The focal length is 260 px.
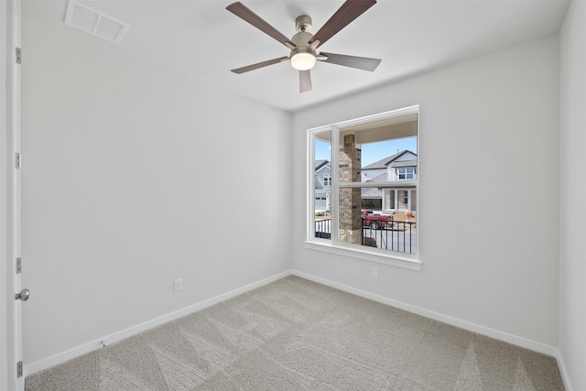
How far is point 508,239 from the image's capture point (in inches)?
89.8

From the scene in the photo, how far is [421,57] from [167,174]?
8.83 ft

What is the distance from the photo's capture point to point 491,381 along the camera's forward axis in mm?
1839

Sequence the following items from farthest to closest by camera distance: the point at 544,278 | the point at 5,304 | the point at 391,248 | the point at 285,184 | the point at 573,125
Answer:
the point at 285,184 > the point at 391,248 > the point at 544,278 > the point at 573,125 > the point at 5,304

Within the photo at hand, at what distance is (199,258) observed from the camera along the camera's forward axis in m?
2.93

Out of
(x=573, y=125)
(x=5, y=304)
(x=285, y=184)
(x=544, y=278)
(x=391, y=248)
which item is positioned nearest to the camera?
(x=5, y=304)

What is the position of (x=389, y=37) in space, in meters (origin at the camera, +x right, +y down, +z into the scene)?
(0.78, -1.27, 2.10)

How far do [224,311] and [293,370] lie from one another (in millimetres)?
1170

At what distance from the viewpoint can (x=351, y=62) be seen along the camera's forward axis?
6.62 ft

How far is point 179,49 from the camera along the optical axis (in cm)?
229

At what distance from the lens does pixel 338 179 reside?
3.74 metres

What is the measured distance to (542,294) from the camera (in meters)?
2.14

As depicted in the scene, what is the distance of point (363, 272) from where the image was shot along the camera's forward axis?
3281 mm

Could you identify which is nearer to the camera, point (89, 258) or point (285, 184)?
point (89, 258)

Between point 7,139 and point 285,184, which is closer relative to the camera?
point 7,139

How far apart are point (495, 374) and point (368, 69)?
2460 mm

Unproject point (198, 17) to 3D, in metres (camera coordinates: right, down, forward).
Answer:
(-0.68, -1.28, 1.88)

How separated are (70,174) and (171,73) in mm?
1334

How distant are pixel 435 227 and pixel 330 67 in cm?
195

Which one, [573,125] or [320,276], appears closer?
[573,125]

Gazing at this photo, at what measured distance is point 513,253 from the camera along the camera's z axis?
2262 millimetres

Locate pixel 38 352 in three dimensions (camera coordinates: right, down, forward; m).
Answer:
(-1.87, 1.16, 1.92)

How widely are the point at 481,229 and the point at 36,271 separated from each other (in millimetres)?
3677
